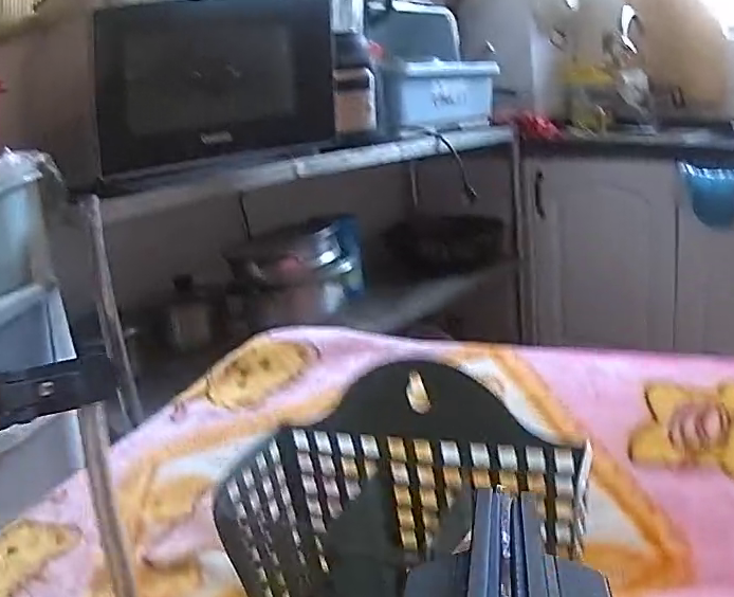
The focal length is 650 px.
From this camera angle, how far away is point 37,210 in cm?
86.9

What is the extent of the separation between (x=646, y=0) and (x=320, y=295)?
4.839 ft

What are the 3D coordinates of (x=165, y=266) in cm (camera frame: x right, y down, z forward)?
(-44.2, -7.4, 137.3)

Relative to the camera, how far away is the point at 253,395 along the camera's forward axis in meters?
0.713

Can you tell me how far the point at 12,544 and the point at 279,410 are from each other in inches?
12.21

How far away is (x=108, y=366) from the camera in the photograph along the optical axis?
258mm

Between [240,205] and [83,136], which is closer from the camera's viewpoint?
[83,136]

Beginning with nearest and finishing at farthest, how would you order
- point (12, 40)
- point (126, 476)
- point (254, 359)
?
point (126, 476) → point (254, 359) → point (12, 40)

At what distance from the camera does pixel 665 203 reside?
4.792 feet

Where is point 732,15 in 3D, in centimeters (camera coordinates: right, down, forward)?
(112.7, -95.9, 172.6)

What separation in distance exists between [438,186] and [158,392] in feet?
3.655

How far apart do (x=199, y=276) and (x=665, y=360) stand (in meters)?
1.060

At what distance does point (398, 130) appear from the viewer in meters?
1.430

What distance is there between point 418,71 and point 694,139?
0.710 meters

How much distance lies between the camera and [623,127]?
67.74 inches

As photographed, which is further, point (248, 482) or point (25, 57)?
point (25, 57)

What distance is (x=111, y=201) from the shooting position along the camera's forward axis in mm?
881

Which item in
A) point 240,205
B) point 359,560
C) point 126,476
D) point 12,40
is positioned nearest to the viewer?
point 359,560

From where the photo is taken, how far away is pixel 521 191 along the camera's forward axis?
1.702 m

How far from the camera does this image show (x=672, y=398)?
564mm

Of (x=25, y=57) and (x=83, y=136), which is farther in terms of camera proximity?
(x=25, y=57)

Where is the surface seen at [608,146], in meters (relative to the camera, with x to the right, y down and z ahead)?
(0.594, -0.393, 1.528)

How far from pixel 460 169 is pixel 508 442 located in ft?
5.182
